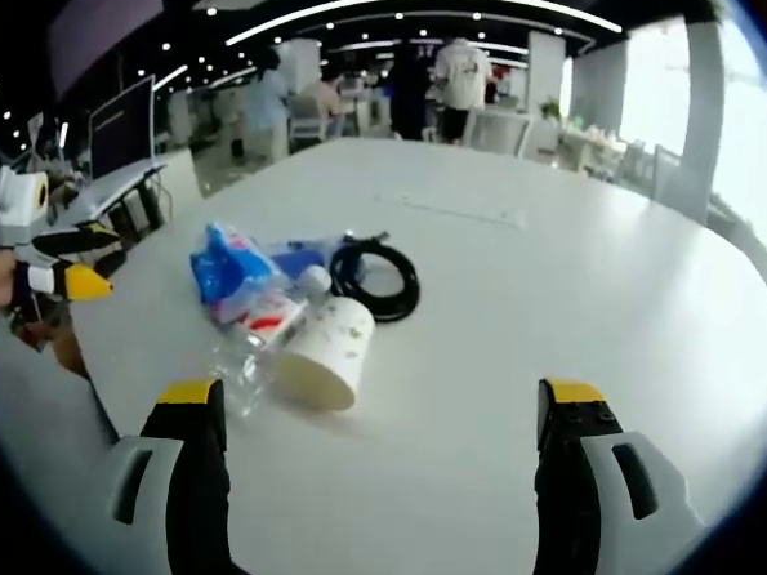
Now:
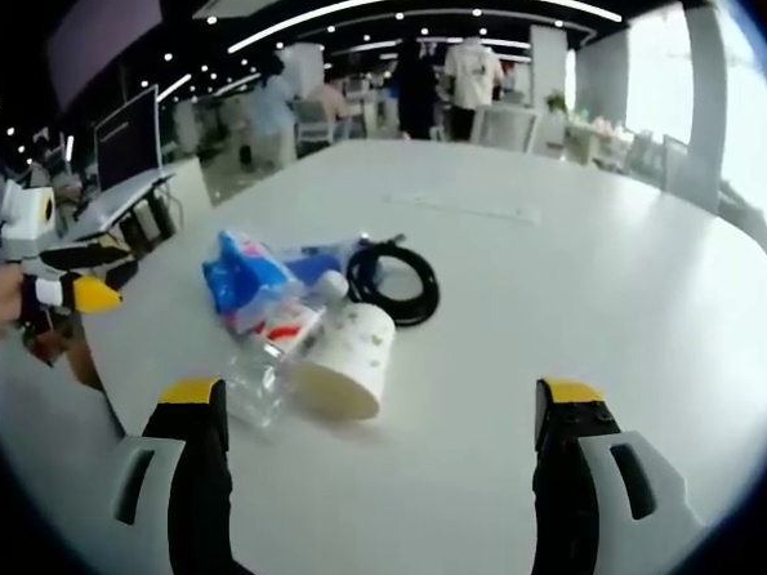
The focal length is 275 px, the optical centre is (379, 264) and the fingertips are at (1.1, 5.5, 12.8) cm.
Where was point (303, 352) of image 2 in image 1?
[284, 342]
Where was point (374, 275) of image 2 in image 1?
[356, 271]
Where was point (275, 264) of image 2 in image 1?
[260, 257]
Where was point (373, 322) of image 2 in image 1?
[351, 316]
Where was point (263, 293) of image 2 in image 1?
[247, 284]
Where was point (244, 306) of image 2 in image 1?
[228, 296]
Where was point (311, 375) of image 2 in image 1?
[290, 365]
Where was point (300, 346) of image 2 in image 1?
[281, 336]
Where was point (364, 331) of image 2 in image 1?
[342, 324]
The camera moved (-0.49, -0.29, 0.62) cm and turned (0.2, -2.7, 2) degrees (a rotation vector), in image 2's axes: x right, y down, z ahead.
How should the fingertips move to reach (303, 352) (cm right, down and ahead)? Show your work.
Match in image 1: (284, 342)
Lens distortion: small
With the camera's turn undone = (284, 342) rotated by (-0.2, 2.7, -2) degrees = (301, 345)
Parallax in y = 345 − 352 = -7 px, too small to triangulate
Depth ≈ 21.2 cm
Right of the camera ≈ -6.2 cm
Down from the camera ≈ 7.2 cm
From the fingertips = (right, down, depth) − fingertips = (-6.2, 7.2, 21.2) − (1.1, 5.5, 12.8) = (-7.3, 1.7, 8.4) cm
Would closing now pinch that exact spot? no
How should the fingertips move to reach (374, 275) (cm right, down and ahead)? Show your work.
Match in image 1: (356, 271)
Lens distortion: small
With the camera's turn undone = (356, 271) rotated by (-0.2, 2.7, -2) degrees = (369, 273)
Parallax in x = 369 − 374 = -5 px, too small to triangulate
Depth ≈ 31.1 cm
Right of the camera = (x − centre x) × depth / focal length = (374 − 379) × 31.1 / 275 = -0.6 cm
Down from the camera = (y − centre y) × depth / focal length = (275 − 264) × 31.1 / 275 = 1.2 cm
From the fingertips = (right, down, depth) − fingertips = (-0.6, 1.2, 31.1) − (1.1, 5.5, 12.8) = (-1.7, -4.3, 18.3) cm
Would closing now pinch that exact spot? no
